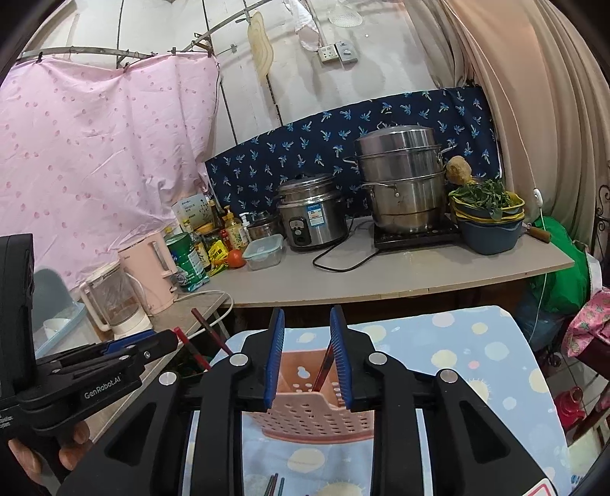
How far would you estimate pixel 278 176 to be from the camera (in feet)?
3.615

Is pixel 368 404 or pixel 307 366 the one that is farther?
pixel 307 366

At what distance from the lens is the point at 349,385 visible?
7.1 cm

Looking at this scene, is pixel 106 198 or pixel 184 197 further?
pixel 184 197

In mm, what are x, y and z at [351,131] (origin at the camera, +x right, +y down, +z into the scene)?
(193, -537, 908)

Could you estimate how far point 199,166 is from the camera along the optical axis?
1121 millimetres

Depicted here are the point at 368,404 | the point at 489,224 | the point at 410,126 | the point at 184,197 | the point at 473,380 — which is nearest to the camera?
the point at 368,404

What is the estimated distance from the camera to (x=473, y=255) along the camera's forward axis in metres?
0.549

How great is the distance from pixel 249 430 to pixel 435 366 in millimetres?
331

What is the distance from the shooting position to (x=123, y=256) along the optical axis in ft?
1.909

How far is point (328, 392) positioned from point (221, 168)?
1204 millimetres

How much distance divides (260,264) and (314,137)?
1.995ft

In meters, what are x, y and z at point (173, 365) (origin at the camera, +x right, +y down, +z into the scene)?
(-0.406, 0.332, 0.583)

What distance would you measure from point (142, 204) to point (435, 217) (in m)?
1.097

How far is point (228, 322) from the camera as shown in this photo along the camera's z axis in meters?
0.769

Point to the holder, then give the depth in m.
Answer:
(317, 416), 0.231 m

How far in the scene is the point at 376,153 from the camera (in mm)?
616

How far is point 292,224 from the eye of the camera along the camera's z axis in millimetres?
851
